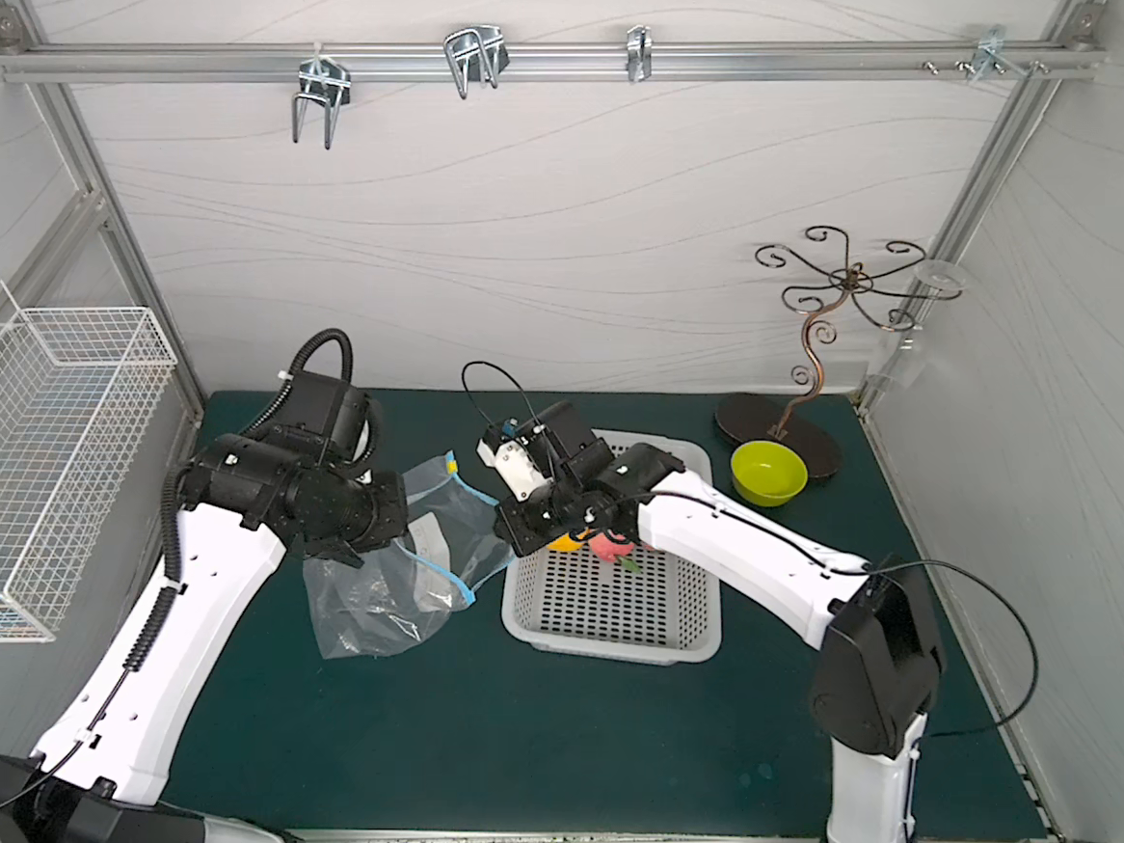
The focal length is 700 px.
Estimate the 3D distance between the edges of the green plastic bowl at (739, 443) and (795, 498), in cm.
11.7
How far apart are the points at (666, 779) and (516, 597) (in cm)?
27.7
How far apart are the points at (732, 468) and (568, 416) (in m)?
0.495
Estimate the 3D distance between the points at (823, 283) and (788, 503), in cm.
32.9
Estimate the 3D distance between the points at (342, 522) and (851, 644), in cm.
39.8
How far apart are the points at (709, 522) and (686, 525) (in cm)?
1.9
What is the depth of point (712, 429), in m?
1.206
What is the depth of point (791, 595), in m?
0.519
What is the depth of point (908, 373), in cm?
101.5
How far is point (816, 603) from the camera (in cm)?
50.3
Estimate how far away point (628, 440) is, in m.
1.057
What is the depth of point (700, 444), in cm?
103.8
